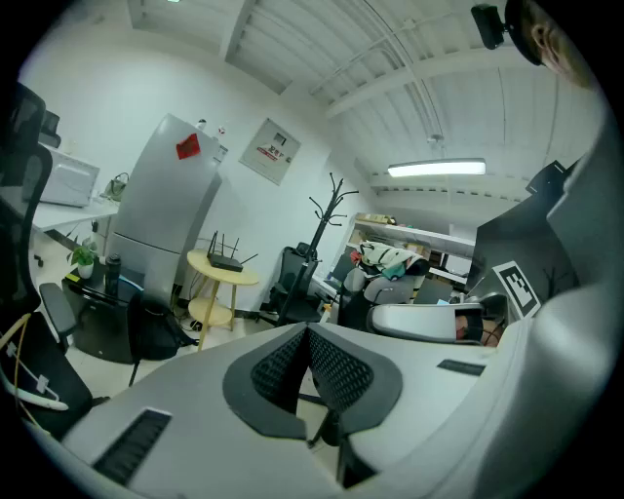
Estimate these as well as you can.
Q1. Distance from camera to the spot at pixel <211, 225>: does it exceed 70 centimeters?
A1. yes

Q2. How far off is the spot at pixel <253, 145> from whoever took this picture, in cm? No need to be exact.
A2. It's roughly 125 centimeters from the lens.

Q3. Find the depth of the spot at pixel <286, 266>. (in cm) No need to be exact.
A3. 172 centimeters, roughly.

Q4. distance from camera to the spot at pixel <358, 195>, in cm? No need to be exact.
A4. I'd estimate 261 centimeters.

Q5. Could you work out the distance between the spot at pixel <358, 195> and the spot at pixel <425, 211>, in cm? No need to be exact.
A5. Just about 130 centimeters.

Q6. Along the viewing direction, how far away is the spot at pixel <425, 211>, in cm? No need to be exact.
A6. Roughly 225 centimeters from the viewpoint.

